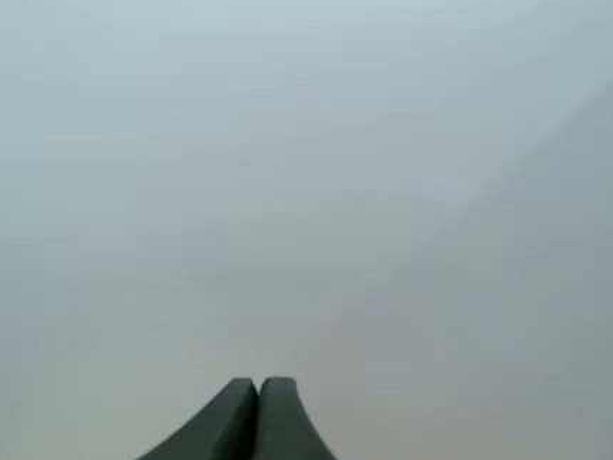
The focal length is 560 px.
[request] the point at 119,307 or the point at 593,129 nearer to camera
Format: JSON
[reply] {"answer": "point at 593,129"}
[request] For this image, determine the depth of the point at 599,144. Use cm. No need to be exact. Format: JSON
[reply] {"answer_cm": 49}
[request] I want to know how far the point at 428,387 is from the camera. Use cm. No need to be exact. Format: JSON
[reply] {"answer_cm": 58}
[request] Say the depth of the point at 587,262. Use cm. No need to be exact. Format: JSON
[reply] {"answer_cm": 52}
